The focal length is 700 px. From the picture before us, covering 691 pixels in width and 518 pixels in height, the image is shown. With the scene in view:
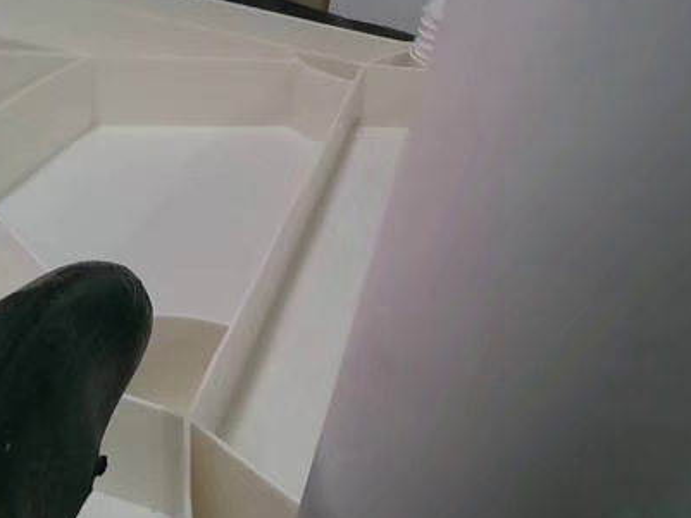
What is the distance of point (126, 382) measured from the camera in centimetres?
8.8

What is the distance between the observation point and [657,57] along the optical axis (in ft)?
0.15

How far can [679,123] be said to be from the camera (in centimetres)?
5.7

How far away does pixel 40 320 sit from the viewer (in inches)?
2.86

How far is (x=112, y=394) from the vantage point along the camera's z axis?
8.2 centimetres

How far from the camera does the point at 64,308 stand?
77 millimetres

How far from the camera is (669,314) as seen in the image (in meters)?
0.06
